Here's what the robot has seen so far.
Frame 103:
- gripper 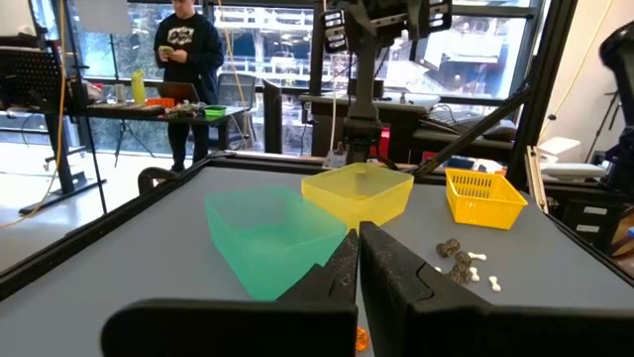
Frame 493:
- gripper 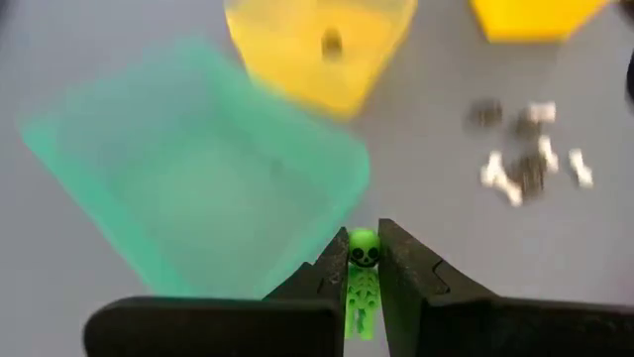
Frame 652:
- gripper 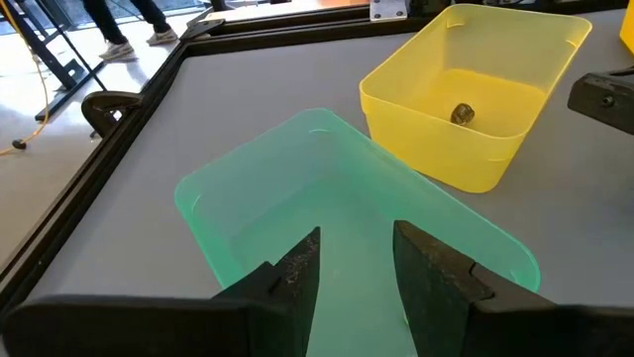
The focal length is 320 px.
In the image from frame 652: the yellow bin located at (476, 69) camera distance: 1 ft
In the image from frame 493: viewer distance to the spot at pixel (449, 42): 1 ft
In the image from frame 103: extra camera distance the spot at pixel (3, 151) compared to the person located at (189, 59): 3 ft
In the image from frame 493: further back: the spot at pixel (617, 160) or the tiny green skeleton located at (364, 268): the spot at pixel (617, 160)
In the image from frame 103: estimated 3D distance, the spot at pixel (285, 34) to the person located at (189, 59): 3 ft
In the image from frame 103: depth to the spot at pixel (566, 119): 8 ft
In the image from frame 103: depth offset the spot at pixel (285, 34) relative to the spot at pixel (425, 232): 8 ft
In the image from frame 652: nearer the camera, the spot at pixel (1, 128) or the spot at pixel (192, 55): the spot at pixel (192, 55)
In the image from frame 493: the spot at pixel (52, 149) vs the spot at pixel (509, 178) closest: the spot at pixel (52, 149)
